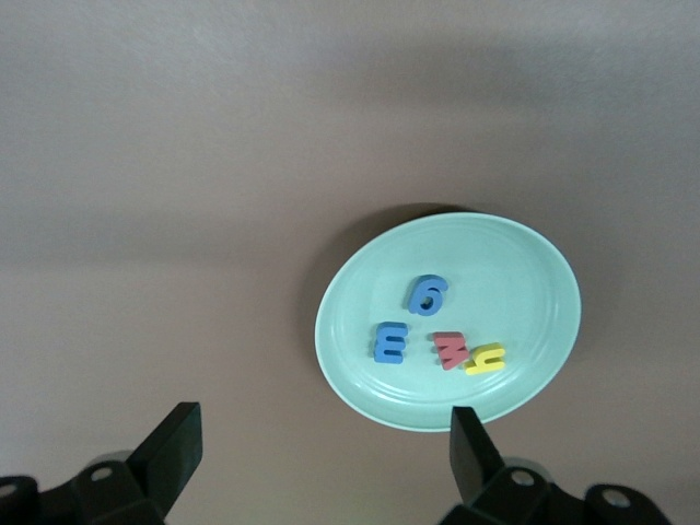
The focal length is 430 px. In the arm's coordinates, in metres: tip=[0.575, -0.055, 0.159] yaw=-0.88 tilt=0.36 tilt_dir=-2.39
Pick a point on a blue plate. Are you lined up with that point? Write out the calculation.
Blue plate: pixel (511, 295)
Where the gripper would land: (333, 253)
Offset right in the picture ≈ 0.139 m
Offset up in the picture ≈ -0.038 m
Picture right, in the arm's axes = (cos(yaw), sin(yaw)) = (cos(-0.88), sin(-0.88)) = (0.637, -0.771)
Picture up, in the arm's axes = (-sin(yaw), cos(yaw)) = (0.771, 0.637)
Move = offset right × picture right + offset up × picture up = 0.139 × (0.637, -0.771) + (-0.038) × (0.771, 0.637) = (0.059, -0.131) m
Goal = tip + move = (0.575, -0.055) + (0.059, -0.131) = (0.634, -0.186) m
Distance to move = √(0.059² + (-0.131)²) = 0.144 m
Lined up (within 0.02 m)? 0.144 ≥ 0.02, so no
